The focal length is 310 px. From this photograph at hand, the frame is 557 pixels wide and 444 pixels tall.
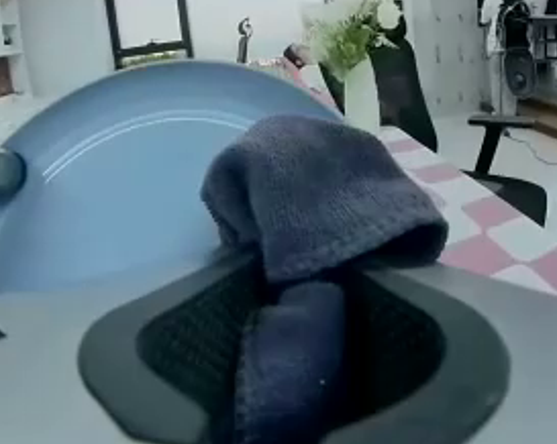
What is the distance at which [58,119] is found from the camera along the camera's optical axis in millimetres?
178

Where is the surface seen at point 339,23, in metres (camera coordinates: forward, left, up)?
(0.423, -0.100, 0.318)

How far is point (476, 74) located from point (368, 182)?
143.79 inches

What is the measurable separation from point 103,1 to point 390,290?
3928mm

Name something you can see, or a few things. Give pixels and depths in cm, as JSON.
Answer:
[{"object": "cloth", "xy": [315, 192], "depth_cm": 9.3}]

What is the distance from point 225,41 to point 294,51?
1.417 m

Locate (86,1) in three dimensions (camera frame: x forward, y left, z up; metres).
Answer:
(2.462, 2.181, 2.153)

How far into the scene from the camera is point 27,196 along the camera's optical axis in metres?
0.181

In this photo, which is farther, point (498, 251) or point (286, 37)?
point (286, 37)

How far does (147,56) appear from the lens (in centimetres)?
308.0

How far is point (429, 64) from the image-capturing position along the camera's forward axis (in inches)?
104.13

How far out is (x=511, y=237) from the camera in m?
0.345

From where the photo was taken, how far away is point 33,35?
260.2 centimetres

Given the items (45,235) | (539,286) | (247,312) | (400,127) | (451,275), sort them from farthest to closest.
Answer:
(400,127)
(539,286)
(45,235)
(247,312)
(451,275)

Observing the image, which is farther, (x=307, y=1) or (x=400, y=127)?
(x=307, y=1)

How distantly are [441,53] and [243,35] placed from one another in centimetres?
206.7

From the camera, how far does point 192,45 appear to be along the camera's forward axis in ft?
9.944

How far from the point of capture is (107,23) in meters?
2.717
